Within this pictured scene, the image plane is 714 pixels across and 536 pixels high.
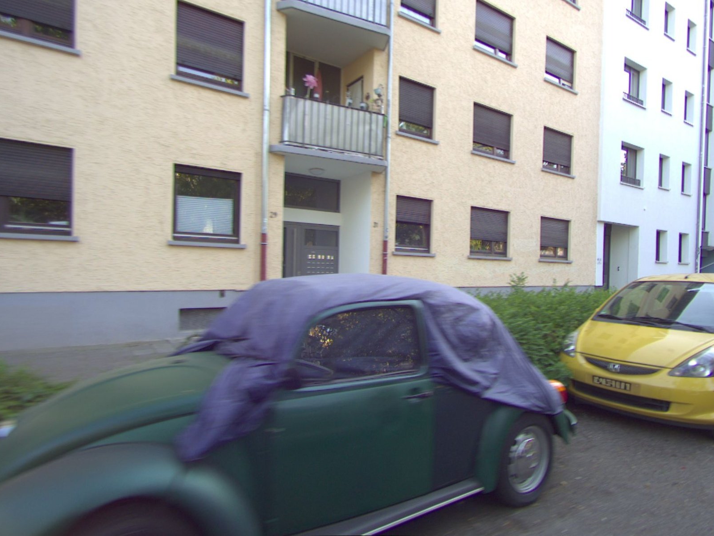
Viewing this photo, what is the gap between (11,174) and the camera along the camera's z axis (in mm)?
6545

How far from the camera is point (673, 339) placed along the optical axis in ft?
13.9

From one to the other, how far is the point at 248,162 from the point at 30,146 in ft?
10.9

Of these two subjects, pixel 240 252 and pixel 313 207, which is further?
pixel 313 207

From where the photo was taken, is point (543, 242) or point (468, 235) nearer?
point (468, 235)

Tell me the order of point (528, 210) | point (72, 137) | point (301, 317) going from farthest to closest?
point (528, 210) > point (72, 137) > point (301, 317)

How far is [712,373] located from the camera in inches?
153

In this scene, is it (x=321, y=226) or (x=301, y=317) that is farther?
(x=321, y=226)

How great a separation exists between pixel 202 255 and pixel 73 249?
6.36ft

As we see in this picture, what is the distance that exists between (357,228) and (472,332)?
771cm

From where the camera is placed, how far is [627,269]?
17211mm

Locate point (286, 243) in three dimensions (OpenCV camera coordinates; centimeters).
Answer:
(-164, -55, 1029)

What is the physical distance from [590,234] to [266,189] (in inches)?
479

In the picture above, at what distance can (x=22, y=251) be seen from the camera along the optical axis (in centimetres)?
656

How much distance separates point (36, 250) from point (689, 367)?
8.43 meters

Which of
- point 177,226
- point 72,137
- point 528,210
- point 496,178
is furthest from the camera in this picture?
point 528,210

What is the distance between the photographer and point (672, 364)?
4.06 meters

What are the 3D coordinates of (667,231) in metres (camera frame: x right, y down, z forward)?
(13.28, -1.49, 18.54)

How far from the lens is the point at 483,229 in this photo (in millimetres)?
12413

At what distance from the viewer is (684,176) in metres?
19.4

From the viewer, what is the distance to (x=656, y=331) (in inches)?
174

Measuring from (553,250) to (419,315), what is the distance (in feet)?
44.2

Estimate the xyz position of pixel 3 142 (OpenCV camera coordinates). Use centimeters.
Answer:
(-512, -174, 648)
